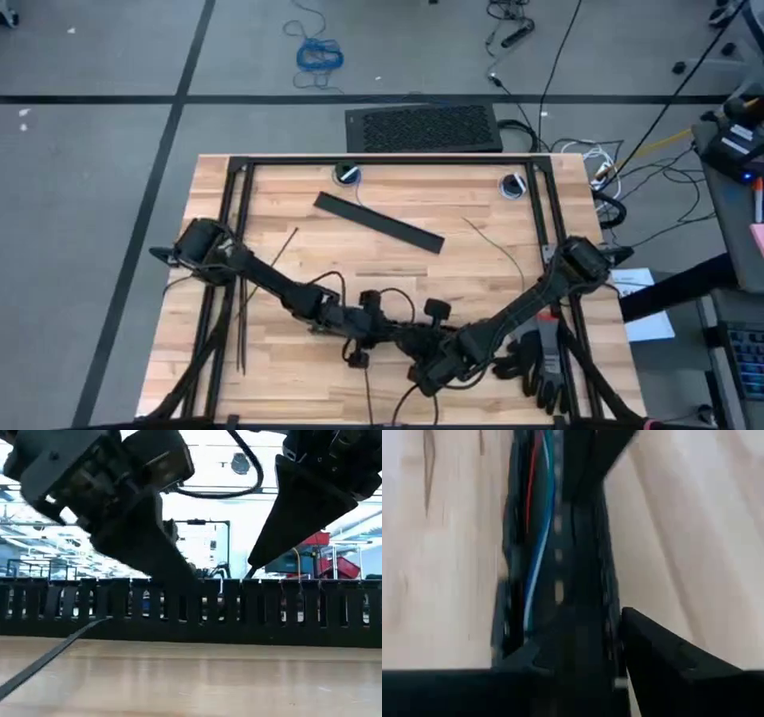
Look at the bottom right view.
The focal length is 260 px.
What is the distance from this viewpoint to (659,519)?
18.1 centimetres

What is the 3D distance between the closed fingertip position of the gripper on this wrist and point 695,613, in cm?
7.2

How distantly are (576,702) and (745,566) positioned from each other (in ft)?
0.48

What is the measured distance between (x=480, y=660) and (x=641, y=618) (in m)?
0.09

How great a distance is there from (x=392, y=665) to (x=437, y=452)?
0.522 feet

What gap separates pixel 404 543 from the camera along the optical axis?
16.5 cm

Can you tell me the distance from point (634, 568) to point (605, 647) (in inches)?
3.24

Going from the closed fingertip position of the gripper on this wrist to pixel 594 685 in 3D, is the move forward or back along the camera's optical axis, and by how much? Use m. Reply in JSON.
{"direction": "back", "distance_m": 0.025}

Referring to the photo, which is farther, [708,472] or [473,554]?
[708,472]

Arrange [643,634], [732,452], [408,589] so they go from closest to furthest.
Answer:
[643,634]
[408,589]
[732,452]

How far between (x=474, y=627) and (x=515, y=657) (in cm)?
8.7

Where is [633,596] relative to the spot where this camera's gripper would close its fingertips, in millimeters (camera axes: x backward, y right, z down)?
(-44, 24, -7)

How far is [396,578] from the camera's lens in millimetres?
153

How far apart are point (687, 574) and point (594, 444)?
0.11 m

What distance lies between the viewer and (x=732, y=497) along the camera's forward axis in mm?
193

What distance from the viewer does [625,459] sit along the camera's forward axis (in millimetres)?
207

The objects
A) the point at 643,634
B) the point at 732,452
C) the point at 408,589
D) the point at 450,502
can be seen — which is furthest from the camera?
the point at 732,452

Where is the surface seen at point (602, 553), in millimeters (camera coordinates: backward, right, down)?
(-108, 12, -8)

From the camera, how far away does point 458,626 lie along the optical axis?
0.14 metres

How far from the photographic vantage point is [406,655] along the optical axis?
0.438ft

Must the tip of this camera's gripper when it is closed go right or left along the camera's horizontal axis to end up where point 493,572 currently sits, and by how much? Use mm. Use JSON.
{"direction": "left", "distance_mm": 61}

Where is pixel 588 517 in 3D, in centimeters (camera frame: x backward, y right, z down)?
(-11.4, 0.7, -2.5)

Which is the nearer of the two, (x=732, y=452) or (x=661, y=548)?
(x=661, y=548)

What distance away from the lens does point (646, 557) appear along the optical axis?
16.6 cm

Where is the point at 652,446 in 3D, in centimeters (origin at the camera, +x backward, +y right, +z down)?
(-21.6, 6.7, -10.7)

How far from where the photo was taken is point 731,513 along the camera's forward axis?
0.609ft
